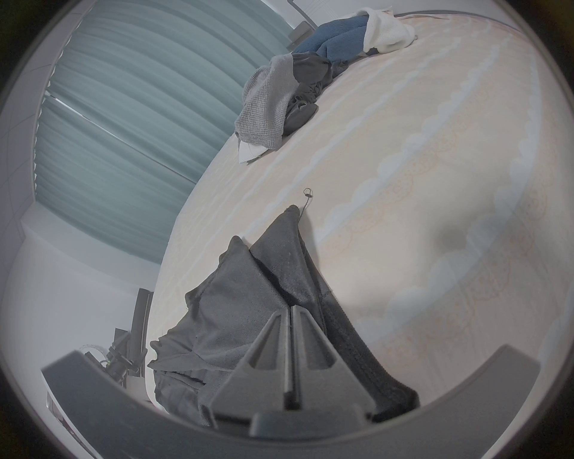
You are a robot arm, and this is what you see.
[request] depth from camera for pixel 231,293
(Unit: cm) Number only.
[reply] 15.9
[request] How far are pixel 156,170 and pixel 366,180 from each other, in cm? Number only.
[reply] 187.6
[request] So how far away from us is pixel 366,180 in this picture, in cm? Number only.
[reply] 11.0
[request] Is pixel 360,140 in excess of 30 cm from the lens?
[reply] nope
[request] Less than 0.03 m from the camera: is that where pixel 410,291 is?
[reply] nope
